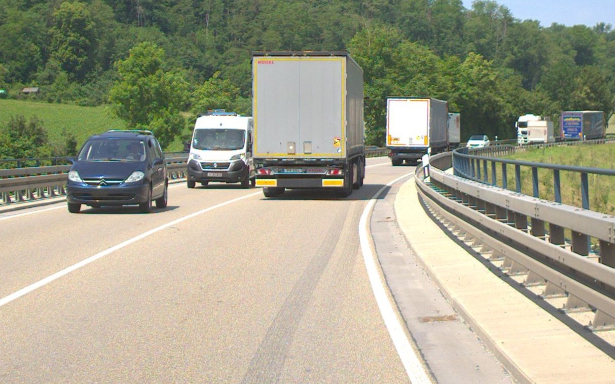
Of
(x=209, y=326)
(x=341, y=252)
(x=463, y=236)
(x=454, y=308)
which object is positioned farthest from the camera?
(x=463, y=236)

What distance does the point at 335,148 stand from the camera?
4498cm

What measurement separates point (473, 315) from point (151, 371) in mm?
4377

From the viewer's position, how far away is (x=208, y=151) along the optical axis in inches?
2295

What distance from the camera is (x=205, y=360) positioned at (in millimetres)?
11779

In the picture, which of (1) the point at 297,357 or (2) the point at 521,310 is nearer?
(1) the point at 297,357

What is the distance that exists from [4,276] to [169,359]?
24.7ft

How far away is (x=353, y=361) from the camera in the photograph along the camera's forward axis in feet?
38.8

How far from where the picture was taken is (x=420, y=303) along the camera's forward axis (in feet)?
52.6

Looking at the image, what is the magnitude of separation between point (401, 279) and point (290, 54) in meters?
26.7

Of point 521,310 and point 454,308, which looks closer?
point 521,310

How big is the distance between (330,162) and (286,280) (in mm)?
30152

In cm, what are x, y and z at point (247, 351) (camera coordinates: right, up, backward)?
(-43, -114, -1234)

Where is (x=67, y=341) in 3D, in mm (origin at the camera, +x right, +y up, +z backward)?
(-1815, -1123, -13000)

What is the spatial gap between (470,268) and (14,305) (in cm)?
563

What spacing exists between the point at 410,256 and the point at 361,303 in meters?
6.12

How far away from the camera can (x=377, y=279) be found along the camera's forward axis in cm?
1897

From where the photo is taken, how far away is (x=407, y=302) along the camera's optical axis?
1622 cm

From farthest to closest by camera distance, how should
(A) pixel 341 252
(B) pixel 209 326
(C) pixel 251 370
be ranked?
1. (A) pixel 341 252
2. (B) pixel 209 326
3. (C) pixel 251 370

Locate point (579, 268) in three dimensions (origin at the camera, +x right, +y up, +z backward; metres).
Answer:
(2.04, -0.57, -12.85)

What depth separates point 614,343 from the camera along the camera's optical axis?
1174cm

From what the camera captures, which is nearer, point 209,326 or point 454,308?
point 209,326

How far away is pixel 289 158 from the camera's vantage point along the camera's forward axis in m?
45.3
